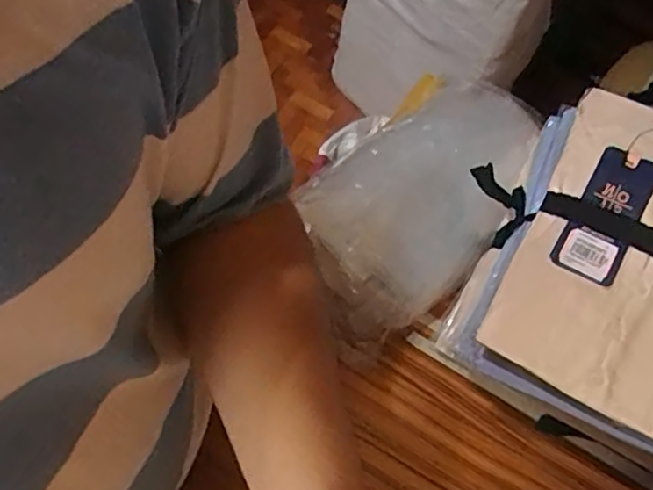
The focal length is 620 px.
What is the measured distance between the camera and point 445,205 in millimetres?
592

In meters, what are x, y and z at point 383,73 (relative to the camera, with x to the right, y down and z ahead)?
(0.139, -0.420, 1.511)

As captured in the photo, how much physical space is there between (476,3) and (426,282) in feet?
2.590

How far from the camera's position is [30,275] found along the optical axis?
0.229 metres

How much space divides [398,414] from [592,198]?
244 millimetres

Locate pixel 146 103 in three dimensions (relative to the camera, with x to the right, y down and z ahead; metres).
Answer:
(-0.074, -0.058, 0.254)

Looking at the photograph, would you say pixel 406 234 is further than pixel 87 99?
Yes

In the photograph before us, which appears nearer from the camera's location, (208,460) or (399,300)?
(208,460)

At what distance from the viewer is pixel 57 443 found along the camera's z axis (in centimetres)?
31.5

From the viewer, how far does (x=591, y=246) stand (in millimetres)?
454

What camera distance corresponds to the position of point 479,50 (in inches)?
51.94

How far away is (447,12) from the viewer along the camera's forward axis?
123.4cm

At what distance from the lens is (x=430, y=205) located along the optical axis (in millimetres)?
588

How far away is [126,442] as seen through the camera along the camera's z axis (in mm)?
360

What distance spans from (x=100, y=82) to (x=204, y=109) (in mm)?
90

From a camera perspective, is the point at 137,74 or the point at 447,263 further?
the point at 447,263

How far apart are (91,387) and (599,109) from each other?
0.447m

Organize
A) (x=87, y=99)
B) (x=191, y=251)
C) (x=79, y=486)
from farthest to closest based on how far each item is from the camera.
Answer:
1. (x=191, y=251)
2. (x=79, y=486)
3. (x=87, y=99)

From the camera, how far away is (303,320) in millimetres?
356

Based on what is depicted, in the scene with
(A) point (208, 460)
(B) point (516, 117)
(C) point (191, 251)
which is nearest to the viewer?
(C) point (191, 251)

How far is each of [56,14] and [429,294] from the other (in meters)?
0.430

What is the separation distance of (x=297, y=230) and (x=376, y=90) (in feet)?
4.122

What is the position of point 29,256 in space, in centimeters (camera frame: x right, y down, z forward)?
(-10.8, 0.4, 22.5)
